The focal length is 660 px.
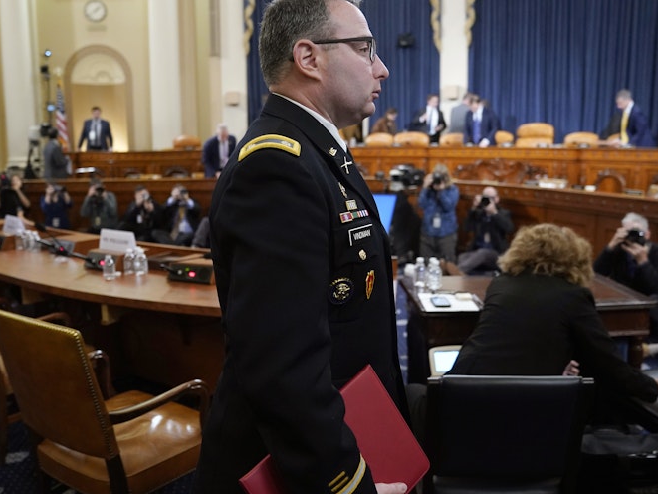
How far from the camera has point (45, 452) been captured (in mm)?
2061

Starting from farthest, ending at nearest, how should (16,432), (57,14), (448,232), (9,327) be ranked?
1. (57,14)
2. (448,232)
3. (16,432)
4. (9,327)

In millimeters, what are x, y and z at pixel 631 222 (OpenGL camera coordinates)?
(1860, 150, -3980)

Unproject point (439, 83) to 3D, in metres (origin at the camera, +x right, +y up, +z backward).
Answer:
(1.79, 2.65, -10.61)

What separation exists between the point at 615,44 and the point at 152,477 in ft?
32.0

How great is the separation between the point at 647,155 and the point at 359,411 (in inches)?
263

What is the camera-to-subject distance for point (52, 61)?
38.4 feet

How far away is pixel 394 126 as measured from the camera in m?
9.86

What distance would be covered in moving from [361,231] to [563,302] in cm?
125

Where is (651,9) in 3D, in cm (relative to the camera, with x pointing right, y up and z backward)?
(458, 337, -921)

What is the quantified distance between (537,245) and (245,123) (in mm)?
9313

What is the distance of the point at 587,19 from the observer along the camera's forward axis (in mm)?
9830

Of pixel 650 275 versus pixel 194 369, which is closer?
pixel 194 369

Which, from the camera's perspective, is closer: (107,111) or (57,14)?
(57,14)

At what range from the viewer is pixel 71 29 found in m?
11.7

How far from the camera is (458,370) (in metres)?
2.10

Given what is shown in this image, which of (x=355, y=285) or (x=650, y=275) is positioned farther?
(x=650, y=275)

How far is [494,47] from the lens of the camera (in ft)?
33.7

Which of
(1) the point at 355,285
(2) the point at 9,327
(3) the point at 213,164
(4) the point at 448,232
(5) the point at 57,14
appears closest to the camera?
(1) the point at 355,285

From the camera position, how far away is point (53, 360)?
1798 millimetres

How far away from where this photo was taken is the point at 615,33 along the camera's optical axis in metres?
9.62

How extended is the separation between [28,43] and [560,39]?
8670 mm

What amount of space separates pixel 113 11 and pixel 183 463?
437 inches
